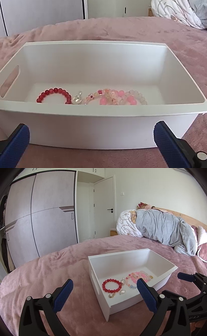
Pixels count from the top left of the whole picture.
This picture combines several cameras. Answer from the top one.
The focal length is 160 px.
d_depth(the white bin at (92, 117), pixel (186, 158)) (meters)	0.076
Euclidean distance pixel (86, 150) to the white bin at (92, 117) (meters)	0.090
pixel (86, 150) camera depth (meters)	0.206
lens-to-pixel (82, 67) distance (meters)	0.304
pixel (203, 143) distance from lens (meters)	0.202
